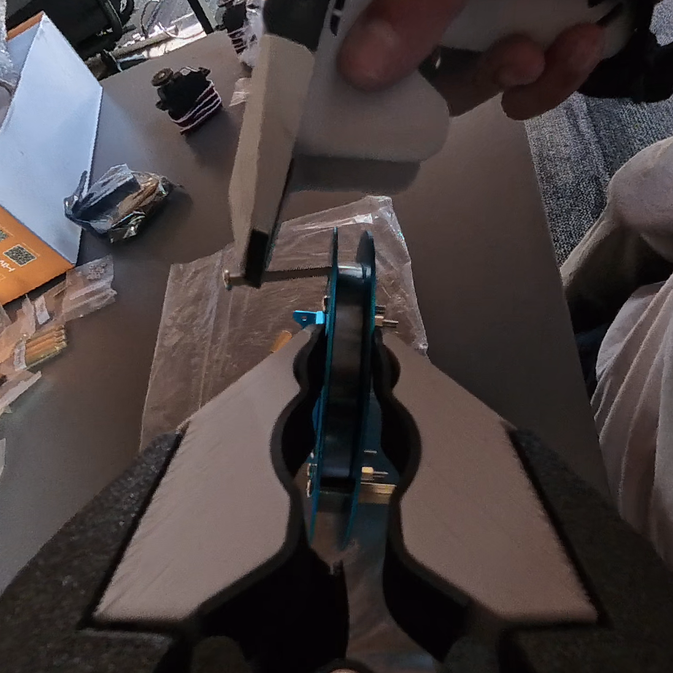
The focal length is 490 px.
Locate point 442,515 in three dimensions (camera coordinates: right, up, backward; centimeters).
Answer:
(1.7, -2.8, -7.4)

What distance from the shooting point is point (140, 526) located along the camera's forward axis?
2.90 inches

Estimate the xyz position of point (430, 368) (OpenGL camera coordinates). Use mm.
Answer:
(22, -8, -113)

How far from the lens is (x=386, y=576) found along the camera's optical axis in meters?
0.078

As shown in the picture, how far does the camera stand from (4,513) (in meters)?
0.300

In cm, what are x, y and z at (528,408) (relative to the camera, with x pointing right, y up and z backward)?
(8.7, -3.4, -21.7)

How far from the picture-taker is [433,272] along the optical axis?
28.1cm

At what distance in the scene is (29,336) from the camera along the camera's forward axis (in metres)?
0.386

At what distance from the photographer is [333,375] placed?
0.438ft

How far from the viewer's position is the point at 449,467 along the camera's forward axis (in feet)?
0.276

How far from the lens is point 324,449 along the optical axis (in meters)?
0.139

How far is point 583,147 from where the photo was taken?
1311 millimetres
